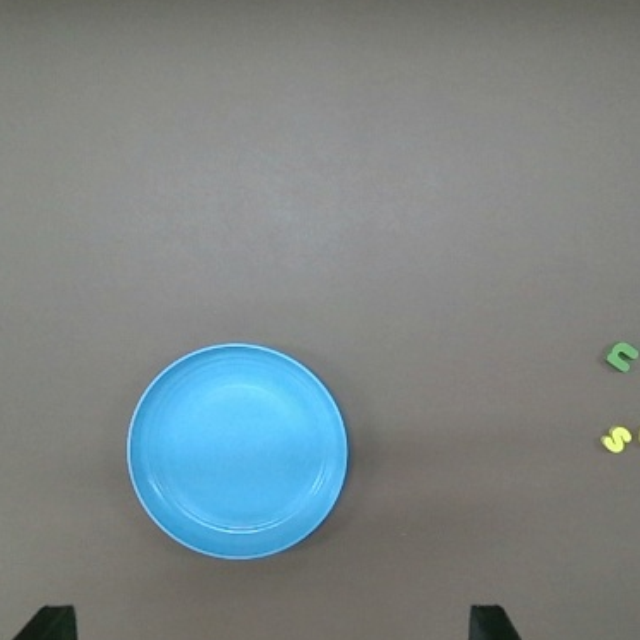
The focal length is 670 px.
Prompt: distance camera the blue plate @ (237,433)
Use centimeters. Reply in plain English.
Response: The camera sees the blue plate @ (237,433) at a depth of 61.6cm.

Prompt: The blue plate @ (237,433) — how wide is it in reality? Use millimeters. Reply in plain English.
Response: To fit around the blue plate @ (237,433), the fingers should spread 197mm.

